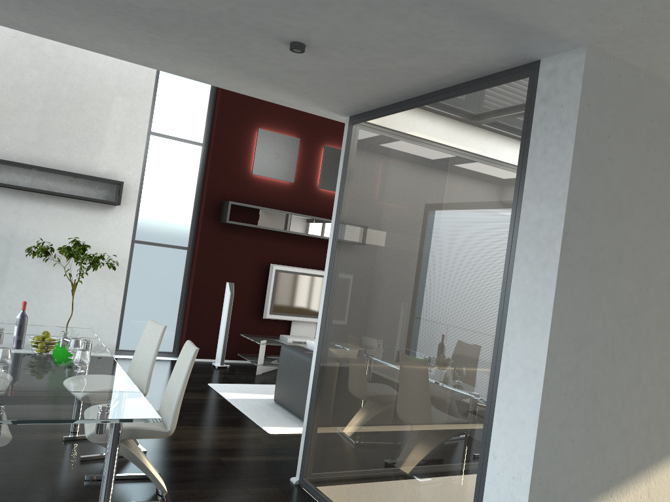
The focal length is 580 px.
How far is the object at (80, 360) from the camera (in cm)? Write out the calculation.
Edge pixels: (79, 349), (79, 373)
Real span ≈ 14.6 cm
Apparent span = 373 - 349 = 24 px
Distance from the camera = focal length × real span / apparent span = 580 × 14.6 / 24 = 352.8 cm
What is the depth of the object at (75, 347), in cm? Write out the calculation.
Edge pixels: (74, 337), (74, 355)
Real span ≈ 12.1 cm
Apparent span = 355 - 337 = 18 px
Distance from the camera = focal length × real span / apparent span = 580 × 12.1 / 18 = 389.9 cm
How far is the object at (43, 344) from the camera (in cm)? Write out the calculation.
Edge pixels: (28, 339), (58, 343)
Real span ≈ 19.8 cm
Apparent span = √((58 - 28)² + (343 - 339)²) = 30 px
Distance from the camera = focal length × real span / apparent span = 580 × 19.8 / 30 = 382.8 cm
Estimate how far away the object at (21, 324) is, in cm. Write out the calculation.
Edge pixels: (24, 300), (17, 349)
Real span ≈ 33.7 cm
Apparent span = √((24 - 17)² + (349 - 300)²) = 49 px
Distance from the camera = focal length × real span / apparent span = 580 × 33.7 / 49 = 398.9 cm
